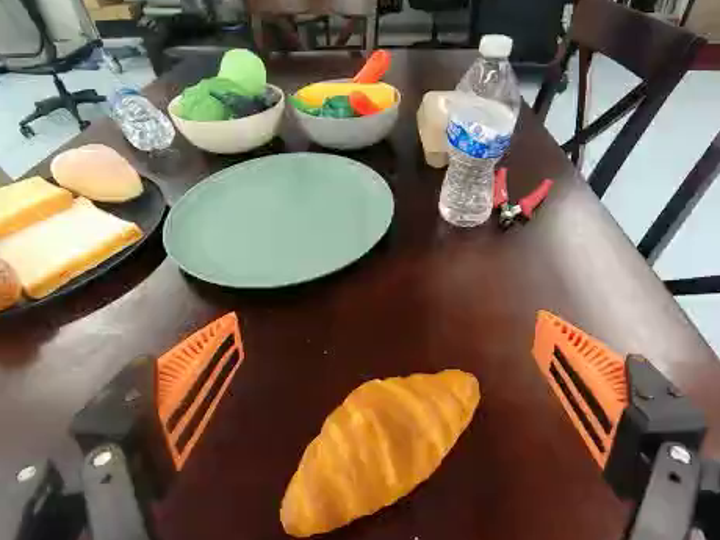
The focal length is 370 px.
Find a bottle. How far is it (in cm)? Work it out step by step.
Location: (147, 130)
Edge pixels: (125, 135), (154, 107)
Size in pixels = sqrt((154 - 125)**2 + (135 - 107)**2) = 40 px
Actual size ~ 5.8 cm
Distance from the camera = focal length * actual size / size in pixels = 370 * 5.8 / 40 = 53.6 cm
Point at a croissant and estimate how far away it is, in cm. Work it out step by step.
Location: (384, 440)
Edge pixels: (290, 534), (454, 370)
Size in pixels = sqrt((454 - 290)**2 + (534 - 370)**2) = 232 px
Actual size ~ 13.4 cm
Distance from the camera = focal length * actual size / size in pixels = 370 * 13.4 / 232 = 21.4 cm
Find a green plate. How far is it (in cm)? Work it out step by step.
Location: (273, 221)
Edge pixels: (165, 243), (392, 198)
Size in pixels = sqrt((392 - 165)**2 + (243 - 198)**2) = 231 px
Actual size ~ 24.5 cm
Distance from the camera = focal length * actual size / size in pixels = 370 * 24.5 / 231 = 39.2 cm
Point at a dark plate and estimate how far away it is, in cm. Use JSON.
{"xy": [144, 210], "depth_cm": 43.9}
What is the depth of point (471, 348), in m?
0.30
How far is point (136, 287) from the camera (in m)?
0.35
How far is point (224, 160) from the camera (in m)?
0.55
